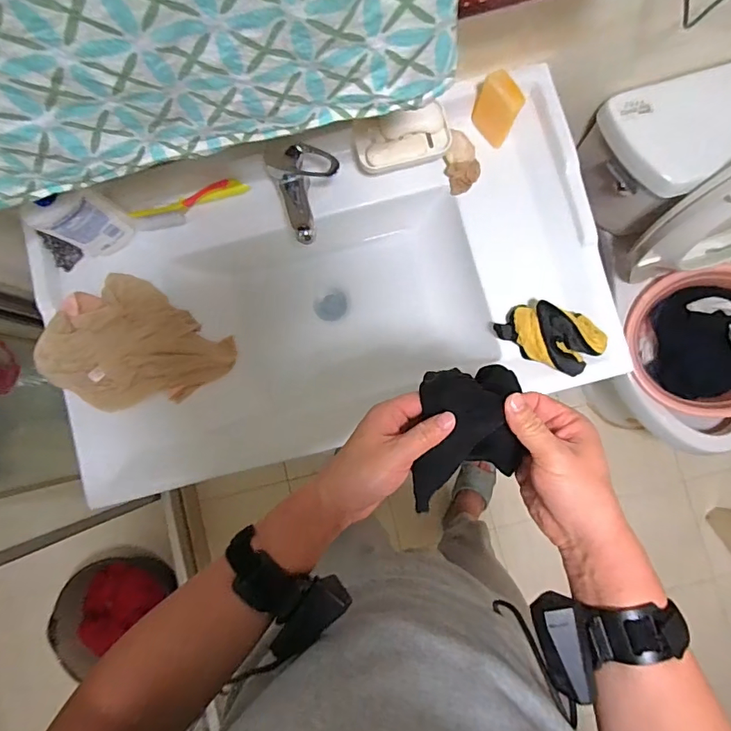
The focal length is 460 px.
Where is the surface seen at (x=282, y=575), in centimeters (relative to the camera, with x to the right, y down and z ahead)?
(-6.6, 16.7, 36.8)

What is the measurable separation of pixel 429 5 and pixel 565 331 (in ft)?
1.395

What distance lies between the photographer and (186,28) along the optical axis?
30.1 centimetres

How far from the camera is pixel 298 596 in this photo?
37.1cm

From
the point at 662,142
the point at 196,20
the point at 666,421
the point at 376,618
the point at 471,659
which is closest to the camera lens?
the point at 196,20

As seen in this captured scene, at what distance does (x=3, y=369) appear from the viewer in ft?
3.364

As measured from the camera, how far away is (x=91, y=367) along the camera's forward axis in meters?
0.682

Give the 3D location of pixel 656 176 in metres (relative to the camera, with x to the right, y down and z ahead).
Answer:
(0.524, -0.339, 0.832)

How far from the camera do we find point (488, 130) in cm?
70.0

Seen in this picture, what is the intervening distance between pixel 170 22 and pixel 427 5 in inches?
6.76

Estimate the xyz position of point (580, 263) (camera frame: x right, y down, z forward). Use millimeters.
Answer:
(311, -147, 668)

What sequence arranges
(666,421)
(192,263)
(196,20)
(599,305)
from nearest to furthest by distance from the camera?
(196,20) < (599,305) < (192,263) < (666,421)

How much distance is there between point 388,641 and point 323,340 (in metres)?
0.549

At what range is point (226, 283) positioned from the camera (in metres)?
0.794

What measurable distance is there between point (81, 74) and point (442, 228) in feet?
1.803

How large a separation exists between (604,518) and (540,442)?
71mm

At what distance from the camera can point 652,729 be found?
317 mm

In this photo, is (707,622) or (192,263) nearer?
(192,263)

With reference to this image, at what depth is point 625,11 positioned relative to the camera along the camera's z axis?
2.168 feet

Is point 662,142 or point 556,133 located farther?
point 662,142

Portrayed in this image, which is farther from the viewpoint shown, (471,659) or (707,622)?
(707,622)

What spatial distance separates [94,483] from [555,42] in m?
0.954

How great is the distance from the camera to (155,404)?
69.7cm
